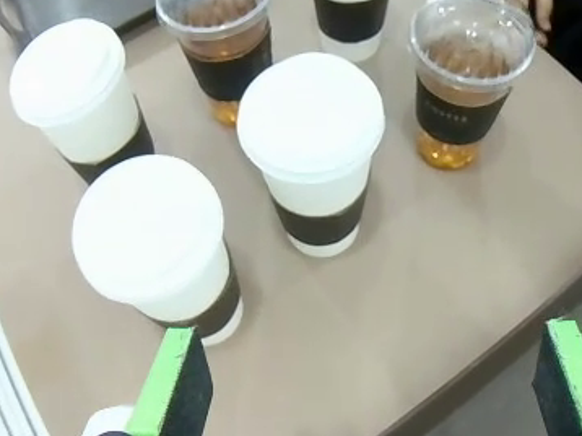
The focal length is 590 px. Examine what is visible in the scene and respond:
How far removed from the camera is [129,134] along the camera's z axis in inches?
17.20

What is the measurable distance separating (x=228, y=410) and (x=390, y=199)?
0.727 ft

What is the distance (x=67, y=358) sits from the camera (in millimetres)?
463

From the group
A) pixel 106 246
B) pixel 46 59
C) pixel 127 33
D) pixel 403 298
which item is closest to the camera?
pixel 106 246

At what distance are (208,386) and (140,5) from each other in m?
0.589

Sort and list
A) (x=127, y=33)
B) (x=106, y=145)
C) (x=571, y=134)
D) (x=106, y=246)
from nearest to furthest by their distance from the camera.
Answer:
(x=106, y=246)
(x=106, y=145)
(x=571, y=134)
(x=127, y=33)

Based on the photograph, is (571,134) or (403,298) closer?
(403,298)

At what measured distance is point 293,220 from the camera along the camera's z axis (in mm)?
417

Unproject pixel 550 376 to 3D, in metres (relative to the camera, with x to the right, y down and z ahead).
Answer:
(0.056, 0.036, 0.117)

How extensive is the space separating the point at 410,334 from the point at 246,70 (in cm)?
24.7

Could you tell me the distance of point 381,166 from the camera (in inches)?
20.27

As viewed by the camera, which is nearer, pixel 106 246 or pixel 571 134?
pixel 106 246

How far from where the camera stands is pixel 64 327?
0.475 metres

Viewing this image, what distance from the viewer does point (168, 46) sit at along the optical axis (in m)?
0.603

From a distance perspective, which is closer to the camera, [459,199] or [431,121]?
[431,121]

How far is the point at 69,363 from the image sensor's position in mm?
461

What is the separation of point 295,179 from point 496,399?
0.759 feet

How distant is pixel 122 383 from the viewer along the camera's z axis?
45.0cm

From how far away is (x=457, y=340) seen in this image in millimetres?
439

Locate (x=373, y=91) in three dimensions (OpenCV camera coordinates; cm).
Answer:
(4.9, -7.7, 35.1)

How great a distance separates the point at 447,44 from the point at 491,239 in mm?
180

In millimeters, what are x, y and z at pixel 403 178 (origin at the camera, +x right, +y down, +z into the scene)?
(98, -34, 507)

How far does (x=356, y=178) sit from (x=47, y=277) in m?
0.300
